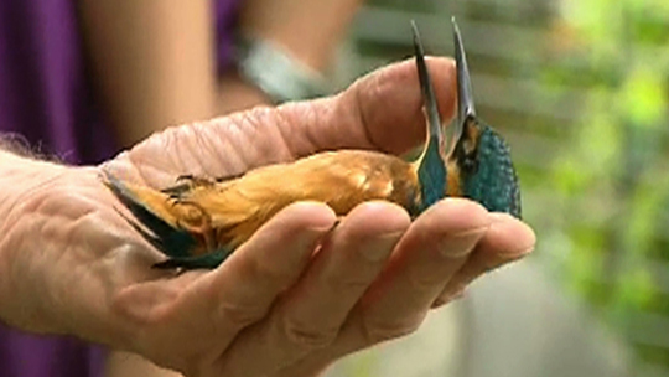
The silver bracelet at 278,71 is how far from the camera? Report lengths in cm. Approx. 107.4cm
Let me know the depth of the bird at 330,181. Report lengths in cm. Approx. 73.3cm
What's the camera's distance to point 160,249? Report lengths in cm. Approx. 73.6cm
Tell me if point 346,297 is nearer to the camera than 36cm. No
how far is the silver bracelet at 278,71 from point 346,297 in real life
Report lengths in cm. Approx. 41.8cm
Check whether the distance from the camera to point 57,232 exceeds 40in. No
